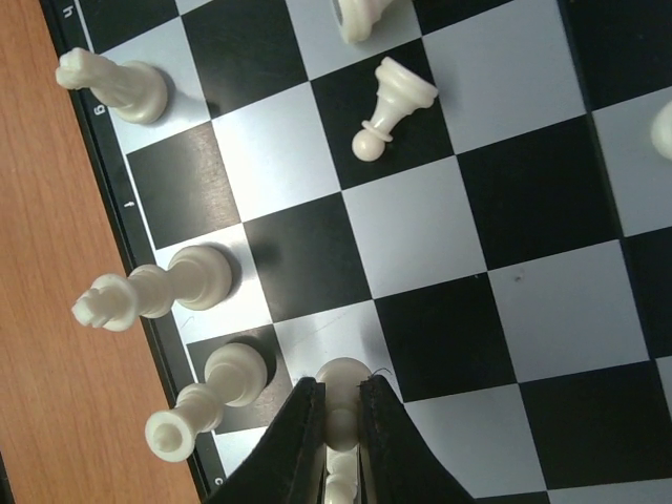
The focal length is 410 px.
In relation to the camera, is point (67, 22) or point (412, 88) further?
point (67, 22)

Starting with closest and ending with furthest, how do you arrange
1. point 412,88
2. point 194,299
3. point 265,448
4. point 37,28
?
point 265,448
point 412,88
point 194,299
point 37,28

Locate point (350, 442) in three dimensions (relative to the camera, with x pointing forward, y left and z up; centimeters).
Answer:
(8.5, -0.3, -3.9)

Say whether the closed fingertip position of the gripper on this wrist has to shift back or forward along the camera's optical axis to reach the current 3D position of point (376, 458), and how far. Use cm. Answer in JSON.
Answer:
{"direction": "back", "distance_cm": 3.6}

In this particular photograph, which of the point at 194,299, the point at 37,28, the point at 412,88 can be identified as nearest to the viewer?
the point at 412,88

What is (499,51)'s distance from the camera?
10.1 cm

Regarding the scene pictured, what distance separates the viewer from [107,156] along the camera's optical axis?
0.13 m

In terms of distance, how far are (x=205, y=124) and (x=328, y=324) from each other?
6.9cm

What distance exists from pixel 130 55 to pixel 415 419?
0.14 metres

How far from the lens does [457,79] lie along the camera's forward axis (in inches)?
4.11

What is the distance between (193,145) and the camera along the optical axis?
12.3 cm

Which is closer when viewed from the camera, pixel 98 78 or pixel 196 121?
pixel 98 78

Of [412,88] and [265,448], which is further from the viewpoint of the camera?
[412,88]

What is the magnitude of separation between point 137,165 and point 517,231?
0.372ft

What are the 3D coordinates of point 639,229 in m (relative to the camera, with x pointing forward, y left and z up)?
(0.099, -0.074, 0.005)

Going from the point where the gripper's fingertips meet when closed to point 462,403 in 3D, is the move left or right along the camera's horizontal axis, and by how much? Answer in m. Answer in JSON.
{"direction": "right", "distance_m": 0.034}

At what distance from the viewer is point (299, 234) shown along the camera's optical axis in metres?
0.12

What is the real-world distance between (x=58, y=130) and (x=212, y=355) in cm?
10.6

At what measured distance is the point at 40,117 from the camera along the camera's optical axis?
15.4 cm

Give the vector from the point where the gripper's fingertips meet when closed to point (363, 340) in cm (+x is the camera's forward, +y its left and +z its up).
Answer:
(2.3, -0.7, 0.8)

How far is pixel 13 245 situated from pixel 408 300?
160 millimetres

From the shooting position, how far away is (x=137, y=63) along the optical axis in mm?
118

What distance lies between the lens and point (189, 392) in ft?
0.34

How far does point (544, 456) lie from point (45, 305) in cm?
18.5

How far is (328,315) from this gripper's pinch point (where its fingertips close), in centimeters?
2.9

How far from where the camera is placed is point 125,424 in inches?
6.40

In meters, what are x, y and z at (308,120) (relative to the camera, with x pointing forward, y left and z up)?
(0.114, 0.008, 0.036)
